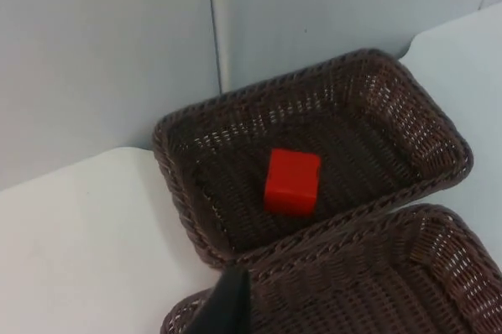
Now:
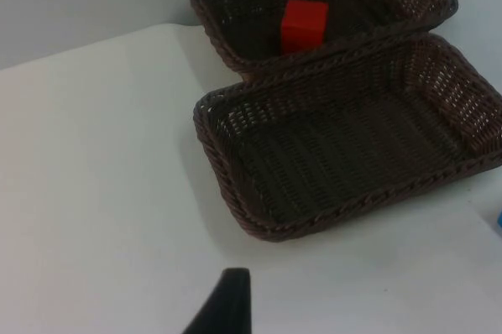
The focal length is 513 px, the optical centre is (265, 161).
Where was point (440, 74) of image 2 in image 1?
[453, 257]
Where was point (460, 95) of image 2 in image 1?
[477, 290]
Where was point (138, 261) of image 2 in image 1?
out of view
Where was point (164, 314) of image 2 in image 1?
out of view
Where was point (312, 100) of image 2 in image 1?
[304, 289]
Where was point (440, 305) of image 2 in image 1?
out of view
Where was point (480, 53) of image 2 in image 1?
[491, 197]
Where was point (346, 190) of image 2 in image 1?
out of view
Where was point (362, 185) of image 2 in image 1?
out of view
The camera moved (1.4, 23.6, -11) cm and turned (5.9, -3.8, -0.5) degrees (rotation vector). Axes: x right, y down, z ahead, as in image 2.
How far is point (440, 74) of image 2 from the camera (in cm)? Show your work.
Match in image 1: (453, 257)
Lens distortion: small
With the camera's turn undone = (453, 257) rotated by (-5.9, 3.8, 0.5) degrees = (497, 318)
Disparity in y = 318 − 74 = 244 px
Pixels from centre = 318 − 161 = 157 px
Depth = (focal length × move down − pixels from centre × move ahead) / disparity = (513 × 23.6 − 157 × (-11)) / 244 = (12106.8 − (-1727)) / 244 = 13833.8 / 244 = 56.7 cm
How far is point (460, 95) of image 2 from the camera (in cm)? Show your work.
Match in image 1: (477, 290)
Lens distortion: small
With the camera's turn undone = (477, 290) rotated by (-5.9, 3.8, 0.5) degrees = (524, 355)
Disparity in y = 355 − 95 = 260 px
Pixels from centre = 355 − 161 = 194 px
Depth = (focal length × move down − pixels from centre × move ahead) / disparity = (513 × 23.6 − 194 × (-11)) / 260 = (12106.8 − (-2134)) / 260 = 14240.8 / 260 = 54.8 cm
